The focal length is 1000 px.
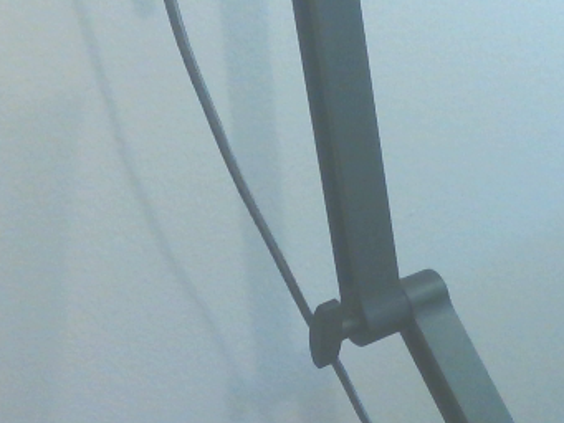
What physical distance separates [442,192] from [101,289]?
299 mm

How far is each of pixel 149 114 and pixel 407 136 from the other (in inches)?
8.64

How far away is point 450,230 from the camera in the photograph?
84.3 cm

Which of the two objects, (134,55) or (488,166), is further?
(488,166)

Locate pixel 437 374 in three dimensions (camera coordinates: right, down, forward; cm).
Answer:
(10.2, 10.7, 64.9)

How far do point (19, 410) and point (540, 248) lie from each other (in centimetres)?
48.5

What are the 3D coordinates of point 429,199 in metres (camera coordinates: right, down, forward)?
(0.120, -0.010, 0.819)

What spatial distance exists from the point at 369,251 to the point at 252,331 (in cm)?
20.3

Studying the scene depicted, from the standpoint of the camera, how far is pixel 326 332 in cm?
60.2

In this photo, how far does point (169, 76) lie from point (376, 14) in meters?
0.17

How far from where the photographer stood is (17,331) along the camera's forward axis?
0.66 metres

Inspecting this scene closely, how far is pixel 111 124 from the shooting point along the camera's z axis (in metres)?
0.65

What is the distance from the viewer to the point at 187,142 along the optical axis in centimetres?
68.6

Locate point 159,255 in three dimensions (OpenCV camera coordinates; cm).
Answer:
(-8.6, 3.1, 70.3)

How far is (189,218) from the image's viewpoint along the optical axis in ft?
2.32

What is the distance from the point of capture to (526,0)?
80.1 cm

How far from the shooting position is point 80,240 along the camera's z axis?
66.6 cm

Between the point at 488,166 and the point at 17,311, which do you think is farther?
the point at 488,166

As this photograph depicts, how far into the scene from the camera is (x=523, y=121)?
0.85 m

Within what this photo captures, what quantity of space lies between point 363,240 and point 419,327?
0.09 meters
